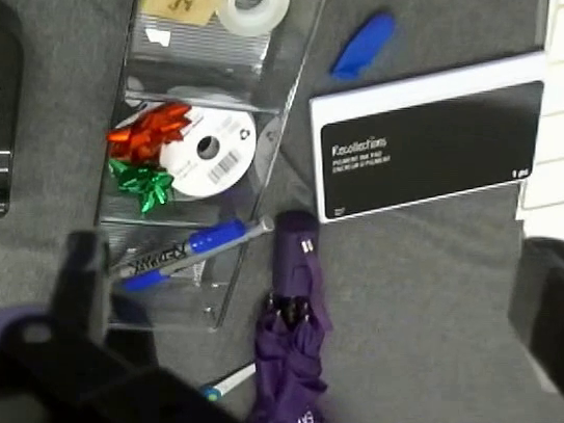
(1) In a horizontally flipped, selfie-style version of this photo, is the black tape dispenser on the right or left?
Solution: right
(2) Suppose each object is pasted where the other one was. Is the tape roll now to the right or left of the green bow at (142,184)?
Solution: left
(3) In the camera view, does sliding the white-faced spool away from the green bow at (142,184) mean moving it right or left?
Solution: right
(4) If the tape roll and the red bow at (151,131) traded places in a tray, with the tape roll moving to where the red bow at (151,131) is, which way in the image would the tape roll move, left or right?
Solution: left
(5) Suppose the photo fades out column by column, beginning on the right. Is the black tape dispenser gone before the middle of the picture?
Solution: no
